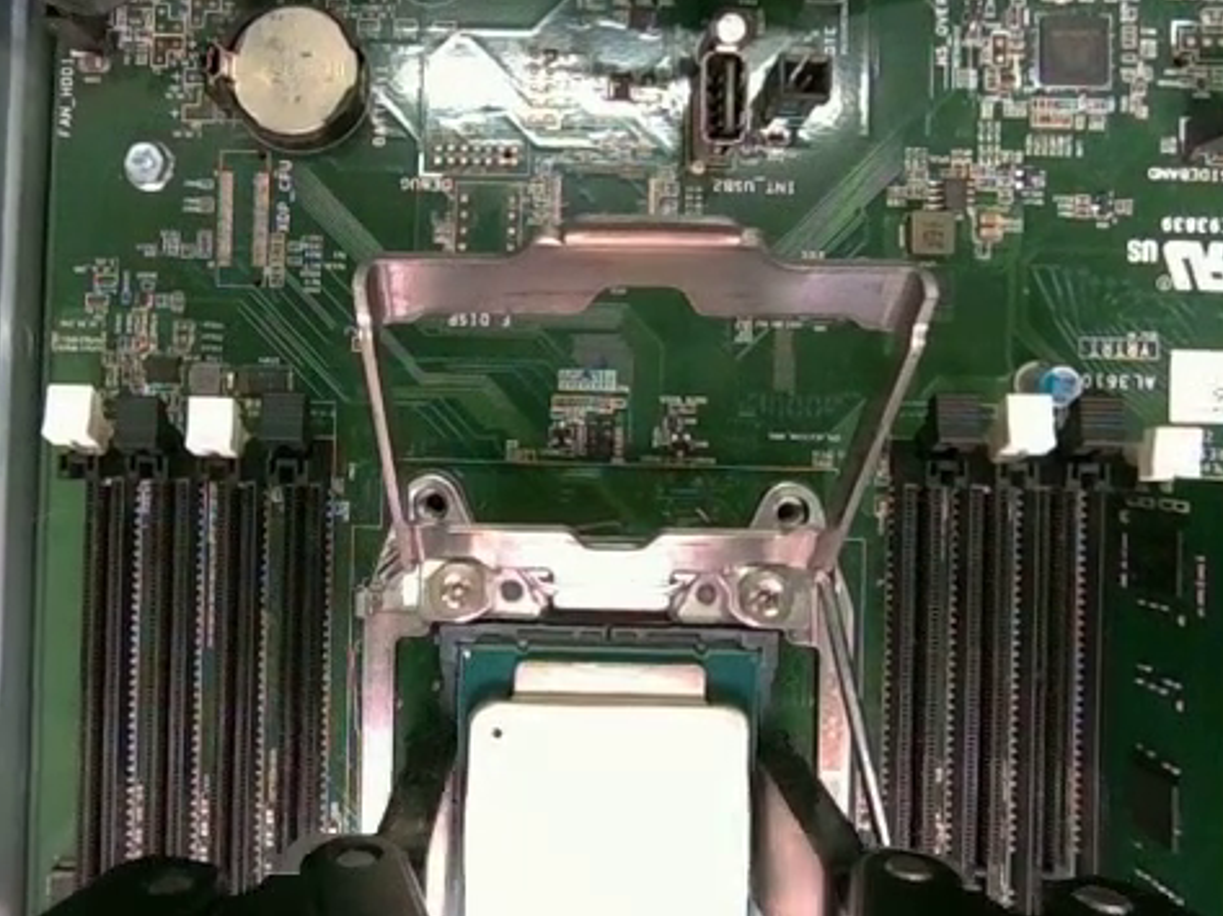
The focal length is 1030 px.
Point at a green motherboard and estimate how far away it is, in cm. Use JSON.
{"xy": [575, 166], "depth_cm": 16.4}
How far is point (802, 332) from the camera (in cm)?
16.3
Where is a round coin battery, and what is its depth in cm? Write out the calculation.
Position in the image: (296, 68)
Edge pixels: (242, 24), (349, 132)
Apparent span = sqrt((349 - 242)^2 + (132 - 24)^2) = 152 px
Actual span ≈ 2.3 cm
Distance from the camera = focal length * actual span / apparent span = 1030 * 2.3 / 152 = 15.6 cm
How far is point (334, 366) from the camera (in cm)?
16.3
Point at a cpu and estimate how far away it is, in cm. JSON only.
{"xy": [606, 850], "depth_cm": 14.9}
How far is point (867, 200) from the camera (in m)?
0.163
